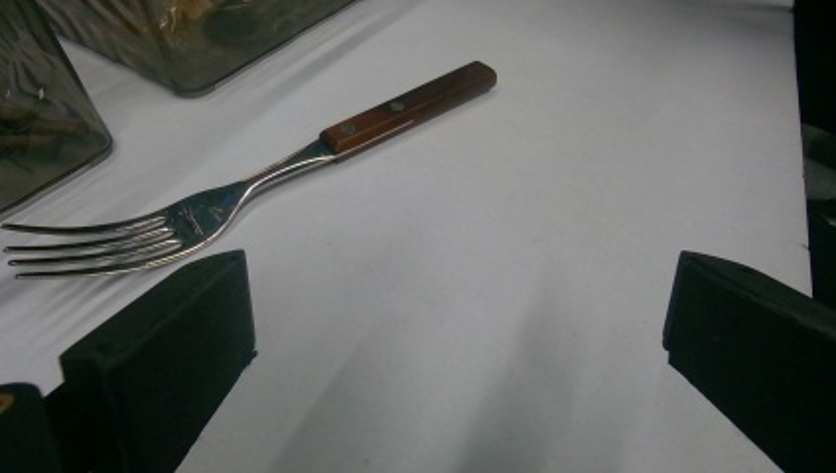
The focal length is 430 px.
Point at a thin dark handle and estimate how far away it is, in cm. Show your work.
Location: (428, 101)
Opposite edges: (403, 95), (416, 124)
Span in pixels = sqrt((416 - 403)^2 + (124 - 95)^2) = 32 px
Physical span: about 1.5 cm
Distance = focal length * physical span / span in pixels = 430 * 1.5 / 32 = 20.2 cm
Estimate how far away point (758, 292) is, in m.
0.06
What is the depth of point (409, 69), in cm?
23.0
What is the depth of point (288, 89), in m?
0.21
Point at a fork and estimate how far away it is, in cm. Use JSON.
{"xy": [137, 243], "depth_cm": 14.4}
